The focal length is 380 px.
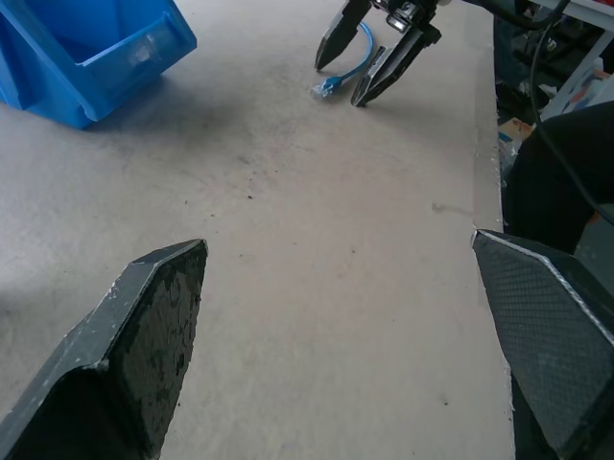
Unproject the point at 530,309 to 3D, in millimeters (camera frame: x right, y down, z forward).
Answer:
(45, 16, 76)

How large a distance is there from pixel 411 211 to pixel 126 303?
205 millimetres

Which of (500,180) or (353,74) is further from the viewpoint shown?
(353,74)

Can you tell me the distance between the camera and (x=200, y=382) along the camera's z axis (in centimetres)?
15.1

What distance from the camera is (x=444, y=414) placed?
16.0 centimetres

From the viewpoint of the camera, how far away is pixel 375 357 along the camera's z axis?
172 mm

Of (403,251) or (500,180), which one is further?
(500,180)

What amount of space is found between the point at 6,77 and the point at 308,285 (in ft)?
0.654

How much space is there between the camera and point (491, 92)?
38.2 cm

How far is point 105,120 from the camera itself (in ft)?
0.824

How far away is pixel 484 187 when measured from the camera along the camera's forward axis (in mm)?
273

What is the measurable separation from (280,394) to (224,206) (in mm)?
110

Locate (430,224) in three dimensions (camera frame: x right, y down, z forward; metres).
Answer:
(0.077, -0.004, 0.238)

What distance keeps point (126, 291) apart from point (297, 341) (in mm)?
114

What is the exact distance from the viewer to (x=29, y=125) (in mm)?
231

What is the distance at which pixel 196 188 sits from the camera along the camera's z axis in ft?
0.737

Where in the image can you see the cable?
(338, 81)

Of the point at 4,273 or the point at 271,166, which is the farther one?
the point at 271,166
